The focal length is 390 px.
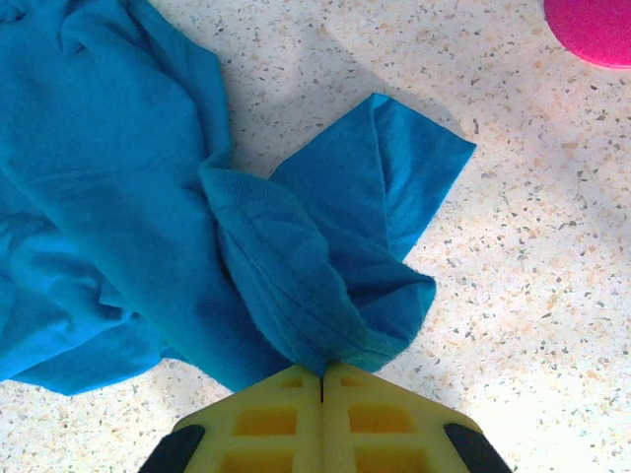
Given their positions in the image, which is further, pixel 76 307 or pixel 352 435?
pixel 76 307

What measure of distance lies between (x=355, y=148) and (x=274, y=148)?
0.151 feet

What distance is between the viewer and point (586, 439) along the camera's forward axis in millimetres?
175

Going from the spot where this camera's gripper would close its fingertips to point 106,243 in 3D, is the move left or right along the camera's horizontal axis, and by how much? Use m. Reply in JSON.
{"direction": "left", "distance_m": 0.103}

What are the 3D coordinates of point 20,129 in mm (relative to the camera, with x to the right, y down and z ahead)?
(-167, -62, 214)

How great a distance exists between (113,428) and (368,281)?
166mm

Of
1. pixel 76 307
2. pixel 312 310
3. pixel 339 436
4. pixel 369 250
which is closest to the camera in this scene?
pixel 339 436

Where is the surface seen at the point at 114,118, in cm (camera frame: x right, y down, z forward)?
(-10.9, -6.6, 20.6)

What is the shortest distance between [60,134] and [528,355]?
0.270m

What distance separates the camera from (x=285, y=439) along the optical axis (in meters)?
0.060

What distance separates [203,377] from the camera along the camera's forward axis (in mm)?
205

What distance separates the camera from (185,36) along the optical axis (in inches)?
8.51

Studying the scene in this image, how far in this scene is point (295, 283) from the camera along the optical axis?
0.106 metres

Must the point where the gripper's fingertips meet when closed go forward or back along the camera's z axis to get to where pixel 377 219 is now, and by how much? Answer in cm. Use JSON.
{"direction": "forward", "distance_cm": 9.1}

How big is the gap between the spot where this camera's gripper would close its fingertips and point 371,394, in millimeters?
22

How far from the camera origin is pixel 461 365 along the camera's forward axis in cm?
18.6

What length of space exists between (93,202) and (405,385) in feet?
0.601

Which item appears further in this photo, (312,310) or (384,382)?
(312,310)

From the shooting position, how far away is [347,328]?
101mm

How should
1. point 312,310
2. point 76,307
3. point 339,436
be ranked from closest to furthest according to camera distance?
point 339,436
point 312,310
point 76,307

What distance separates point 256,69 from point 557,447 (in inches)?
9.56

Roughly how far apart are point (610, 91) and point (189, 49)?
21.8 cm

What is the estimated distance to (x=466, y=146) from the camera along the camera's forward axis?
0.623ft

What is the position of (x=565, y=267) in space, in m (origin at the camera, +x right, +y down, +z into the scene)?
(0.118, 0.013, 0.182)

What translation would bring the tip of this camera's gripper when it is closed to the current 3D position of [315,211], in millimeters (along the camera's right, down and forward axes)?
(-2, -49, 93)

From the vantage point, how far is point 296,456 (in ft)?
0.184

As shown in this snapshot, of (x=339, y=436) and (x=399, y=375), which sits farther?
(x=399, y=375)
